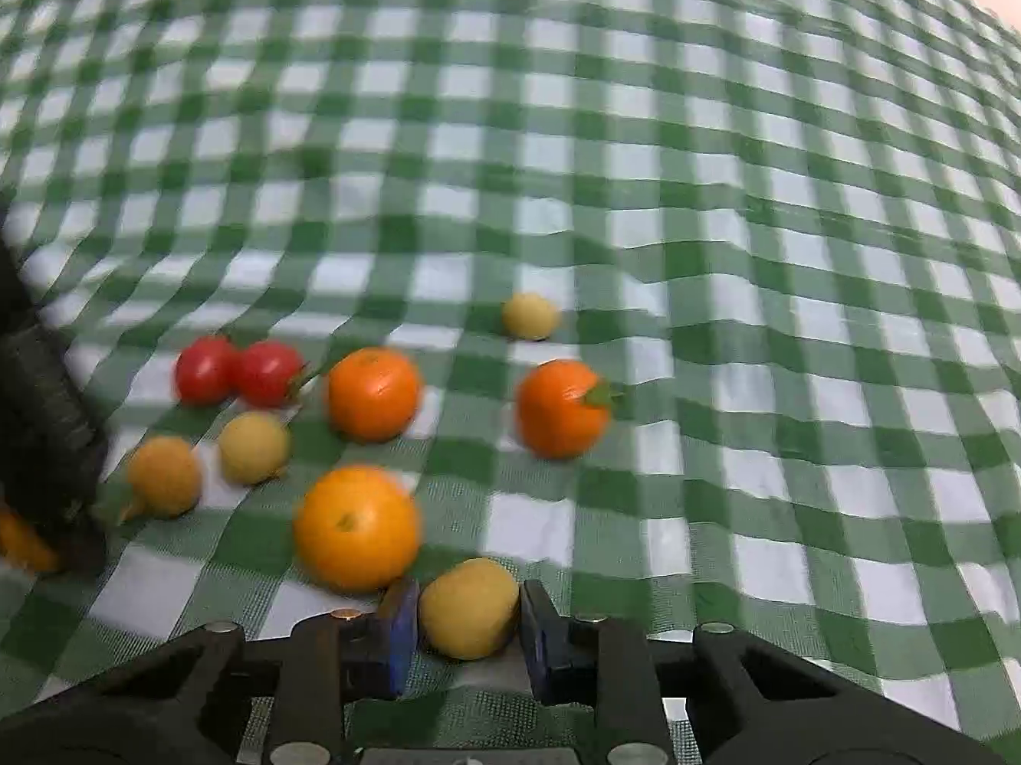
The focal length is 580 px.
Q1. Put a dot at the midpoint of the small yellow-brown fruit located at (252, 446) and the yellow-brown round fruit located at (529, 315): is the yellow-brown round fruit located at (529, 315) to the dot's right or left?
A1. right

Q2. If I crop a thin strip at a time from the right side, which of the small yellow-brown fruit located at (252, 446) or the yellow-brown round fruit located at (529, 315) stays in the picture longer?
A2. the small yellow-brown fruit

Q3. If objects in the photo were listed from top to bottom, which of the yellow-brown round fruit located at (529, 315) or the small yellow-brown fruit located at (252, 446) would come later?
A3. the small yellow-brown fruit

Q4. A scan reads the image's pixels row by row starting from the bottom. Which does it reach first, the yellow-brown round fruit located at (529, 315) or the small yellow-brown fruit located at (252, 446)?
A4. the small yellow-brown fruit

